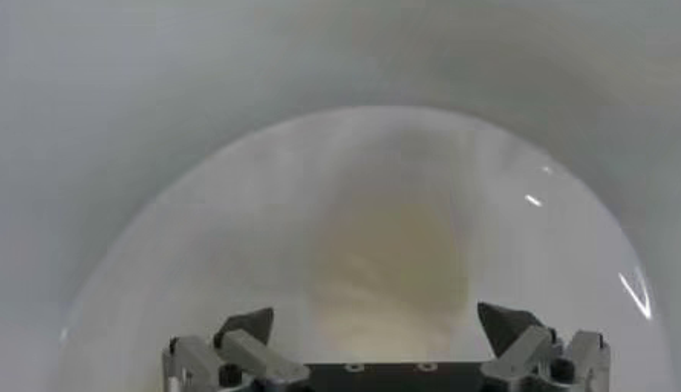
Q1. Estimate depth: the bun near (x=384, y=270).
A1. 26.0 centimeters

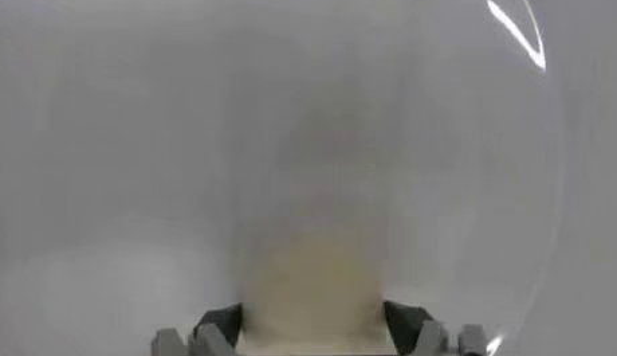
Q2. Estimate depth: the plate near (x=130, y=160).
A2. 20.6 centimeters

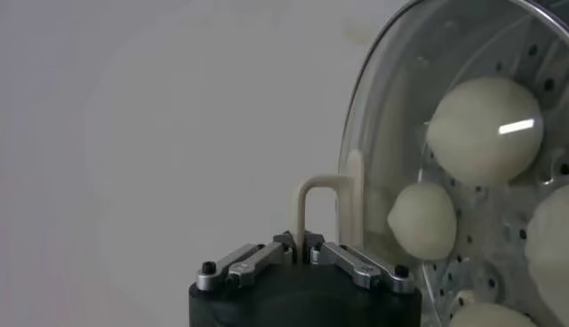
Q3. Estimate depth: the spot at (x=71, y=65).
A3. 51.0 centimeters

